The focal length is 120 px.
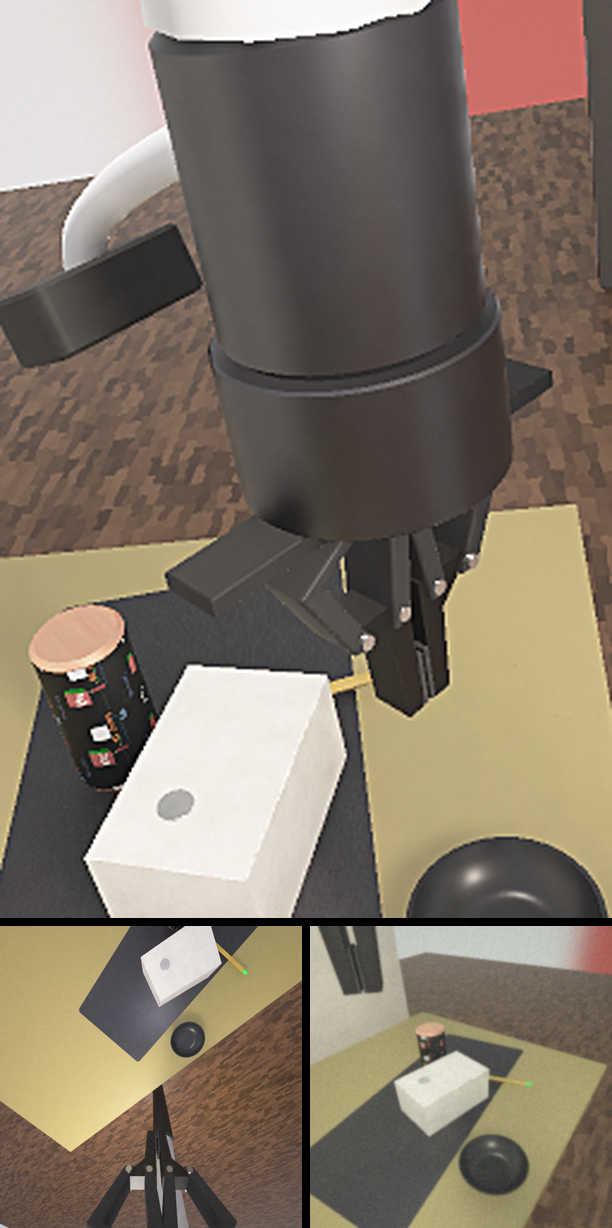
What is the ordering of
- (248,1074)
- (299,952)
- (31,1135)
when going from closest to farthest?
(299,952) → (248,1074) → (31,1135)

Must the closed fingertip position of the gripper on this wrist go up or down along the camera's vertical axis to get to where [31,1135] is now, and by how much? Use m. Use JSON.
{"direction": "down", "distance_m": 0.697}

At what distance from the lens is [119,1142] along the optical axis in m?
1.646

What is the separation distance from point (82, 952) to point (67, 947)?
0.137ft

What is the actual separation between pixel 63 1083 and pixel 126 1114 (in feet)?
3.645

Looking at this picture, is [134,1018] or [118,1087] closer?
[134,1018]

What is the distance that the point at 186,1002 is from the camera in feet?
1.261

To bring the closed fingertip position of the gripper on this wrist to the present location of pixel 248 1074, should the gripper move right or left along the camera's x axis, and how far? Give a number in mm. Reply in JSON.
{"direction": "right", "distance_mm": 1041}

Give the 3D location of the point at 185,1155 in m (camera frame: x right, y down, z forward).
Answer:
(0.486, 1.104, 1.718)

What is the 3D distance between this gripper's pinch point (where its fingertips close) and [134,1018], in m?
0.374

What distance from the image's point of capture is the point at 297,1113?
1481 mm

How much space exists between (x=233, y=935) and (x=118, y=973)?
328mm

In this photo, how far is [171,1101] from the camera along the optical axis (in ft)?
4.716

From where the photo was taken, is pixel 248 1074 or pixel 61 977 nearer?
pixel 61 977

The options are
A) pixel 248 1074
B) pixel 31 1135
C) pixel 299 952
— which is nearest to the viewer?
pixel 299 952

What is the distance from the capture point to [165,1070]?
45.7 centimetres

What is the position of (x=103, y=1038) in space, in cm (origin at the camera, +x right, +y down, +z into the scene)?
(-16.3, -13.2, 42.1)

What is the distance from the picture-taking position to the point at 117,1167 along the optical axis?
1.800 m

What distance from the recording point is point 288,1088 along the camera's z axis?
4.500 feet

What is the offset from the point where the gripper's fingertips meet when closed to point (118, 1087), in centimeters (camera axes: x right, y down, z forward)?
(-13.3, -2.2, 34.9)

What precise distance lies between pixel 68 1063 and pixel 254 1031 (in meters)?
1.541

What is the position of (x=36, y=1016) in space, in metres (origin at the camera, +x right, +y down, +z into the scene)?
(-0.373, -0.196, 0.401)

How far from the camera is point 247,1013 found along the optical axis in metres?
0.393

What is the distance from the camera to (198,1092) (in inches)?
54.89

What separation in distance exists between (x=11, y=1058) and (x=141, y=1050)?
1.556ft

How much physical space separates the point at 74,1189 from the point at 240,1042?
3.088 m
